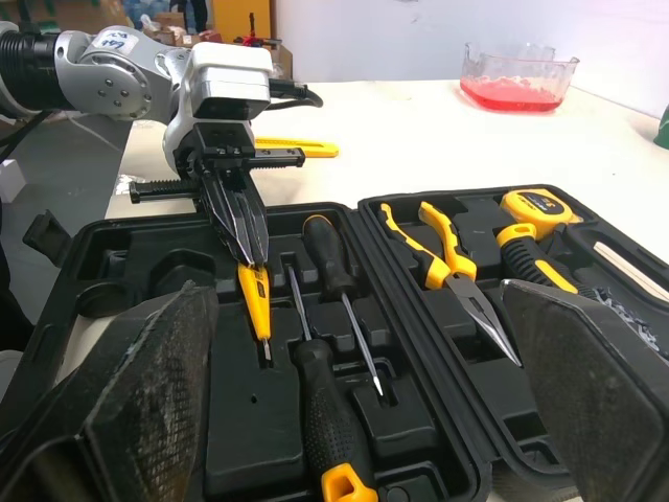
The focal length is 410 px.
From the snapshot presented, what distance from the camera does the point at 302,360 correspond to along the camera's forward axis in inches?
8.16

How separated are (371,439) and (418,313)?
0.078 metres

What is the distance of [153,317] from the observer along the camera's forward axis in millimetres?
73

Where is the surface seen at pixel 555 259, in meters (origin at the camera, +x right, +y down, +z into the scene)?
(0.158, 0.005, 0.292)

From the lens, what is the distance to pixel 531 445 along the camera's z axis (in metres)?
0.179

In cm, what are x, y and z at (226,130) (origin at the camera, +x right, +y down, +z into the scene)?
(-7.3, -8.3, 27.8)

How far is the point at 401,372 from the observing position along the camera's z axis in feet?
0.683

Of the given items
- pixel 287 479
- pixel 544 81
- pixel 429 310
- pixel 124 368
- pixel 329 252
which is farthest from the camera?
pixel 544 81

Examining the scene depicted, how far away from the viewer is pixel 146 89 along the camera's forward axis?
30.6 centimetres

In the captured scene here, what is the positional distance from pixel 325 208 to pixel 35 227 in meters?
0.189

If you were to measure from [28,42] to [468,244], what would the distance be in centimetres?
34.4

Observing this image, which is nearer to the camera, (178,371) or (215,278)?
(178,371)

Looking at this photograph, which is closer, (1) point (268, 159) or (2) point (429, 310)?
(2) point (429, 310)

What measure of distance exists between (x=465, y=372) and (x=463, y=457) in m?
0.040

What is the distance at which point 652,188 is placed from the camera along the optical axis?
0.439 meters

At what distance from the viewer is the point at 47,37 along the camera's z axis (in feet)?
0.968

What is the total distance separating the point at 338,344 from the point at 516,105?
58.4cm

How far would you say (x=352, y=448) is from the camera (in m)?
0.167

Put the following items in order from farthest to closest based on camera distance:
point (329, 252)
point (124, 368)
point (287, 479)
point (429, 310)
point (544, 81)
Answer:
point (544, 81), point (329, 252), point (429, 310), point (287, 479), point (124, 368)

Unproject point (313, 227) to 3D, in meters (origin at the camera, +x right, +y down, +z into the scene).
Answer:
(-0.015, -0.018, 0.296)

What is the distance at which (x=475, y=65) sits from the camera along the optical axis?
665mm

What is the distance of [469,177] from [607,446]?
40.9 cm
